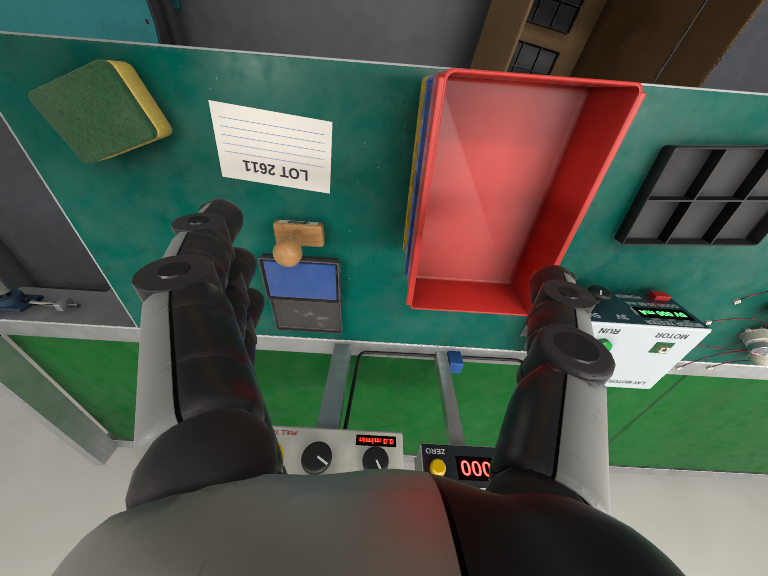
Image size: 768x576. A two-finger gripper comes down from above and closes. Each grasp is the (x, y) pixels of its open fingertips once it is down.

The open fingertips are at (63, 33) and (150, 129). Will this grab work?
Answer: No

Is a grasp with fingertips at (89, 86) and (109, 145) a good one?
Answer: No

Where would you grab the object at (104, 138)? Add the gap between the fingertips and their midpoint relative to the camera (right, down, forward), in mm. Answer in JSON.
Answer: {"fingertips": [[74, 61], [145, 157]], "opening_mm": 87, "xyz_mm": [-280, -180, 287]}

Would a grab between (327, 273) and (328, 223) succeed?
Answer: No

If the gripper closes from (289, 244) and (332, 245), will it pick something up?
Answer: No

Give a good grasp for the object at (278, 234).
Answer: [[271, 245], [314, 249]]

